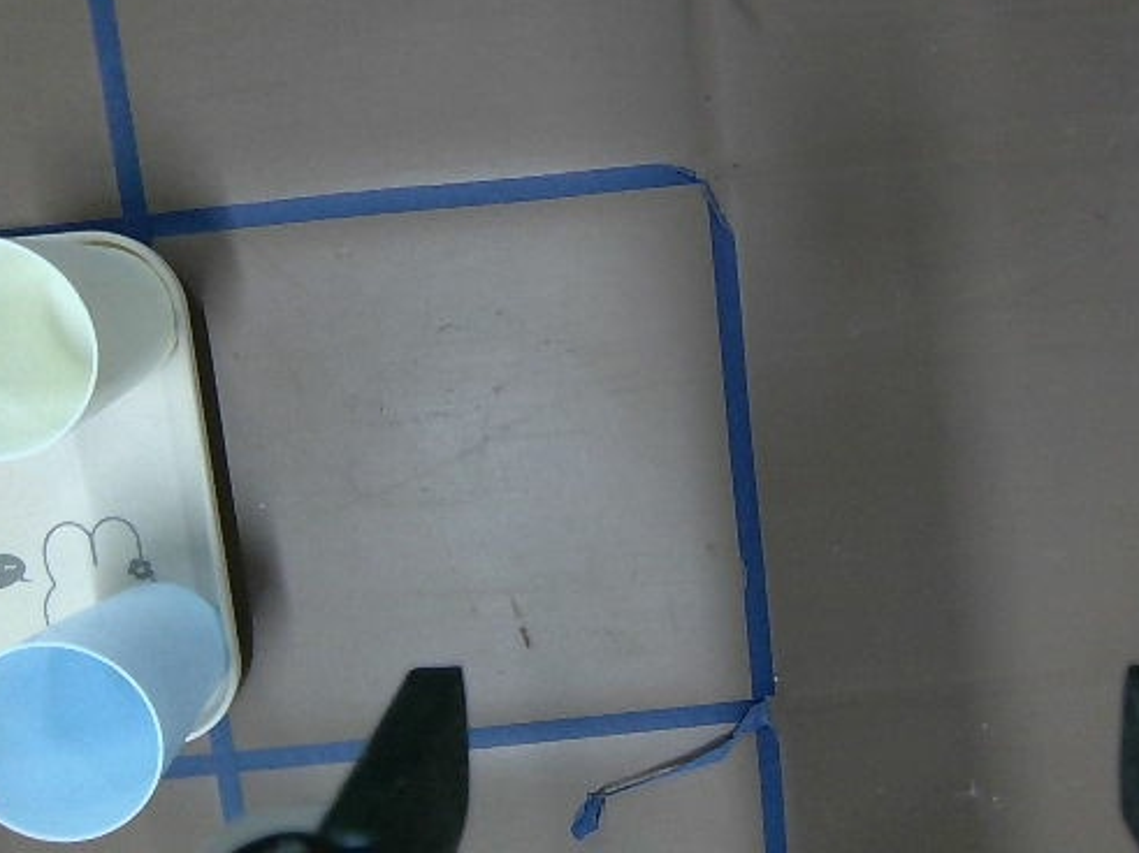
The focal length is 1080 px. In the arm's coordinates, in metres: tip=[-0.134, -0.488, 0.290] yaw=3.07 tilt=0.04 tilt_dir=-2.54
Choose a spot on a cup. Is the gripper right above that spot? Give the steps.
Cup: at (89, 708)
Where the gripper would land: (732, 374)
Gap right in the image ~ -0.268 m
Gap up in the image ~ -0.129 m
Image right, in the arm's axes = (cos(yaw), sin(yaw)) = (cos(3.07), sin(3.07)) = (-0.997, 0.072)
Image up, in the arm's axes = (-sin(yaw), cos(yaw)) = (-0.072, -0.997)
Move = gap right * image right + gap up * image up = -0.268 * (-0.997, 0.072) + (-0.129) * (-0.072, -0.997) = (0.276, 0.109) m
Goal = tip + move = (-0.134, -0.488) + (0.276, 0.109) = (0.142, -0.379) m
Distance to move = sqrt(0.276**2 + 0.109**2) = 0.297 m
Lined up (within 0.02 m)? 0.297 >= 0.02, so no
